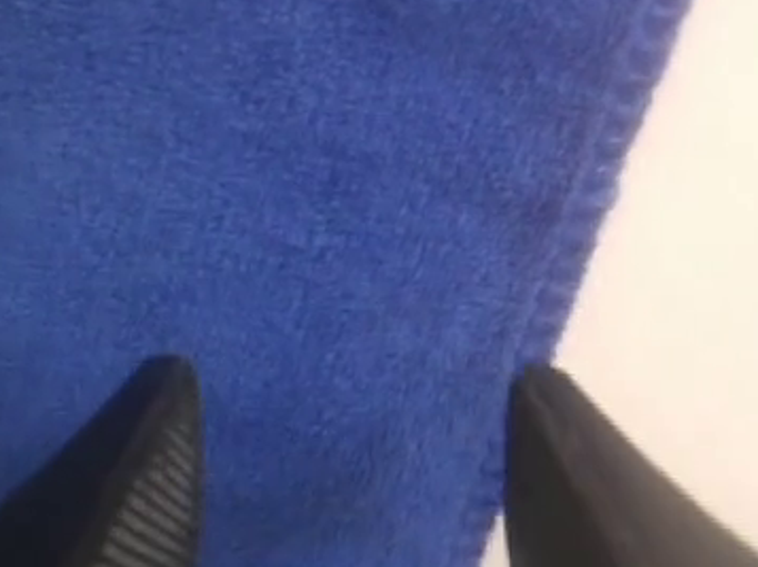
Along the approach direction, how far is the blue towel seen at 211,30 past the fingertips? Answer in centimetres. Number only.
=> 4
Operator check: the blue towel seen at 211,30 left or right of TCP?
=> left
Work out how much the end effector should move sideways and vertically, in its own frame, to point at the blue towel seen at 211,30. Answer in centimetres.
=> 2 to the left; 4 up
